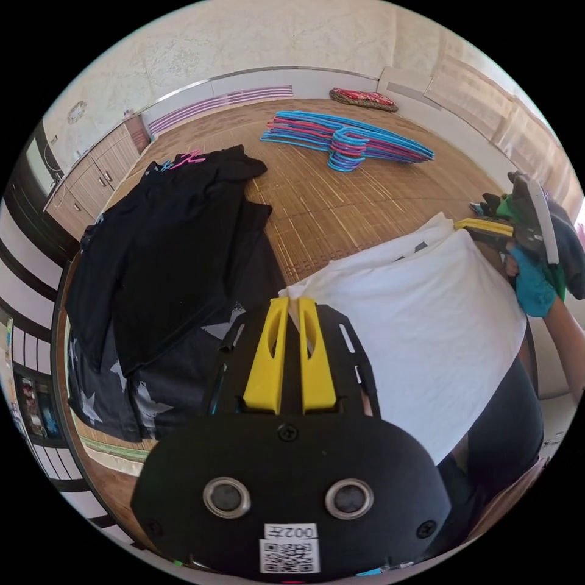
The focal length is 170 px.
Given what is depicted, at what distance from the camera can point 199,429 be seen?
0.043 m

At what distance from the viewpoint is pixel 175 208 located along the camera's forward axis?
25.0cm

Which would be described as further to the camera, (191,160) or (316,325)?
(191,160)

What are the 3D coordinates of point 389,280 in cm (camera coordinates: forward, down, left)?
(20.1, -2.2, -11.8)

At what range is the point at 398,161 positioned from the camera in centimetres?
39.0

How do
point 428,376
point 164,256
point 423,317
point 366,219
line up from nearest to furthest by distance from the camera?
point 428,376, point 423,317, point 164,256, point 366,219

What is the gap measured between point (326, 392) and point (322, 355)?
19 mm

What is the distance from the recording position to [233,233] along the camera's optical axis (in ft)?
0.789

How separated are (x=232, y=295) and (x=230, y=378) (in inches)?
6.23

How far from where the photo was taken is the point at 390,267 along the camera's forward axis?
0.205 meters

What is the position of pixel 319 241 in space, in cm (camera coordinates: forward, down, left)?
(24.6, -8.2, -3.4)

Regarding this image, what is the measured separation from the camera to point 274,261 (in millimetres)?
233

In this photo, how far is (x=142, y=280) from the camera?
212mm

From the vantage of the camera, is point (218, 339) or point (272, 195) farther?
point (272, 195)

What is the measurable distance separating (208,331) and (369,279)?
0.207 meters

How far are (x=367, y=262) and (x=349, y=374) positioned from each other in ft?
0.584

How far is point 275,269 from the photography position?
0.747ft

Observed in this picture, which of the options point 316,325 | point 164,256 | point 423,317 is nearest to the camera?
point 316,325

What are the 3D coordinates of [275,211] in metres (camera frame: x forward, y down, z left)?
(0.273, -0.146, 0.036)

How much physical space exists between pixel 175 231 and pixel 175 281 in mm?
106

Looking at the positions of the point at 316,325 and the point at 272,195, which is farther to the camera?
the point at 272,195

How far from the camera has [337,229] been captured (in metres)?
0.256

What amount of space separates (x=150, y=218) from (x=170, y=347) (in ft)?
0.874
